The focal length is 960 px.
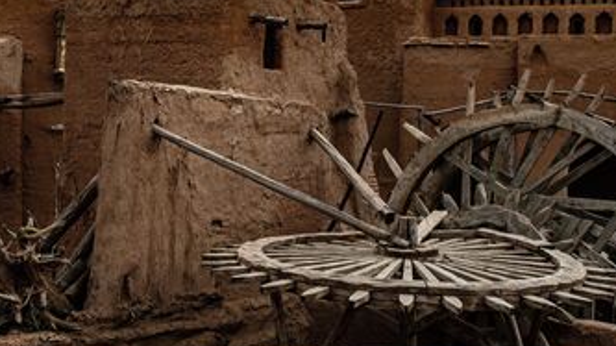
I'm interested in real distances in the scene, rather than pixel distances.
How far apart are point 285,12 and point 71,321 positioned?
4.69 metres

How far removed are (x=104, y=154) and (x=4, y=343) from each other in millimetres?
1866

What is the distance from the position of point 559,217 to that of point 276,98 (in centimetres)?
328

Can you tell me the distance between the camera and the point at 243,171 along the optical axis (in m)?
8.39

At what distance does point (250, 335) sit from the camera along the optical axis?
9110mm

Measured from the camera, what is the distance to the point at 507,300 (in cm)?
655

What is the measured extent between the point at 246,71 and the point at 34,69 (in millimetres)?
9201

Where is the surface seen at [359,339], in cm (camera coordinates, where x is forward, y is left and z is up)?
(937, -50, -163)

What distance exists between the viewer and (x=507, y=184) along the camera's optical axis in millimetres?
10664

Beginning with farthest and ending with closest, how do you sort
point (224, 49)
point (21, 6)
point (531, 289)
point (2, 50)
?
1. point (21, 6)
2. point (2, 50)
3. point (224, 49)
4. point (531, 289)

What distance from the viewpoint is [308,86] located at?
11.8 metres

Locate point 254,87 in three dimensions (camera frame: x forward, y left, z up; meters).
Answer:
(10.57, 0.60, 0.94)

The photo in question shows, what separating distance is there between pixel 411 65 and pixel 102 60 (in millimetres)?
9740

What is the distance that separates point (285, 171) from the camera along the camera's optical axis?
10.1m

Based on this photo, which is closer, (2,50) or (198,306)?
(198,306)

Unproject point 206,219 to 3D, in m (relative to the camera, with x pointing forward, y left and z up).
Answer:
(8.98, 0.96, -0.44)

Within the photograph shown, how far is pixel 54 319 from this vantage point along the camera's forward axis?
27.0 ft

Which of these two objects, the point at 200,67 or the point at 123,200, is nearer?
the point at 123,200

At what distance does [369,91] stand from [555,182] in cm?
1190

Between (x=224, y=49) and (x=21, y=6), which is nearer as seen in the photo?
(x=224, y=49)

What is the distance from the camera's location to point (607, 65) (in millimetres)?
17824

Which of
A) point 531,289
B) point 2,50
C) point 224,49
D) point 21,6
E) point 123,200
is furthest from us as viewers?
point 21,6

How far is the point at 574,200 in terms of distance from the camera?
31.7ft
